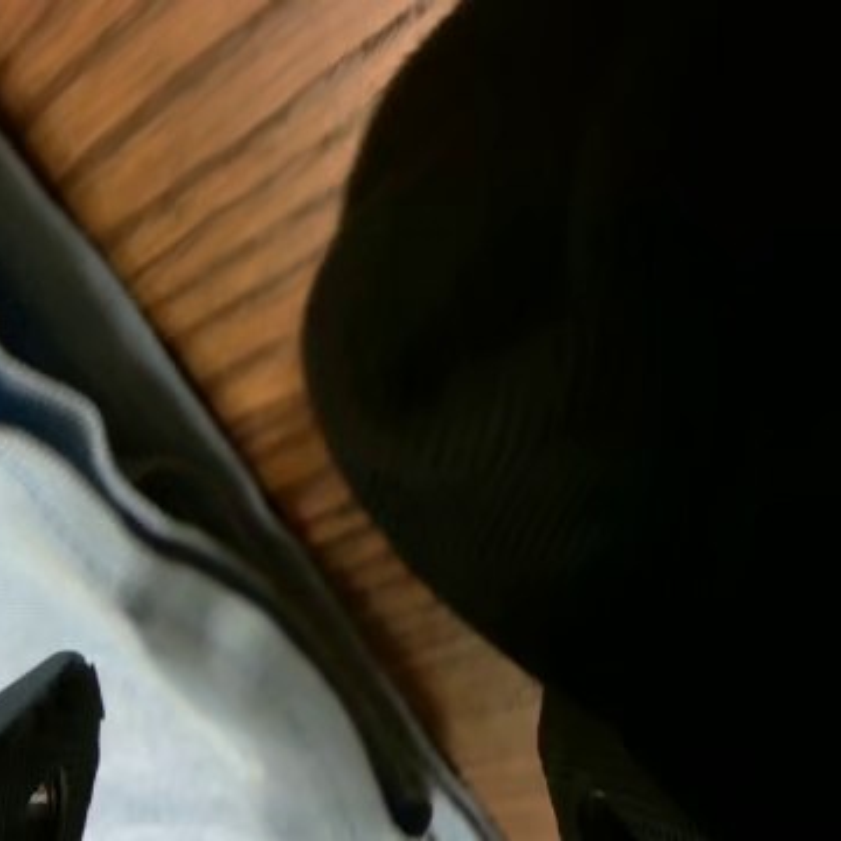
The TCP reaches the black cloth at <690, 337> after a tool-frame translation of 3.8 cm right, 4.6 cm up and 0.2 cm forward.
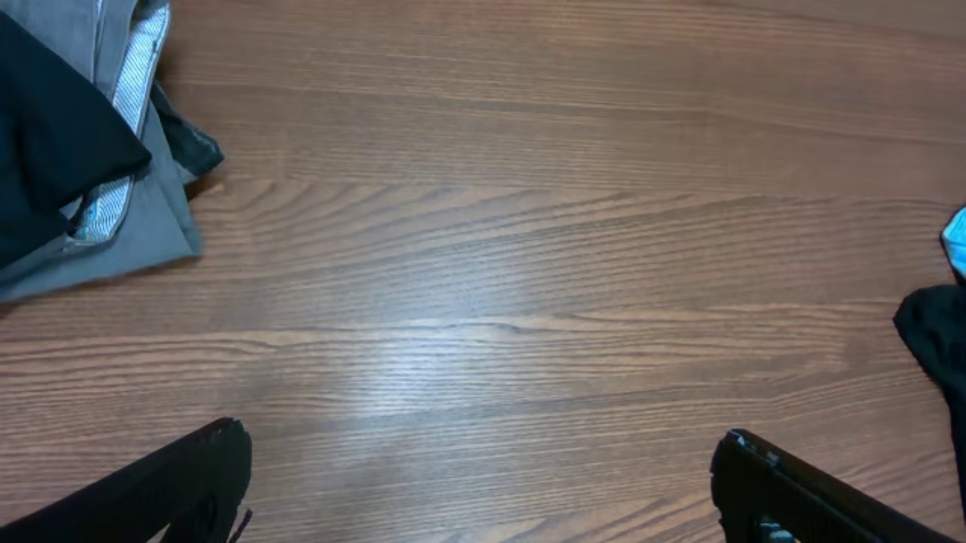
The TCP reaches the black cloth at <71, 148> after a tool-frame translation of 24.7 cm left, 1.1 cm up and 22.1 cm forward.
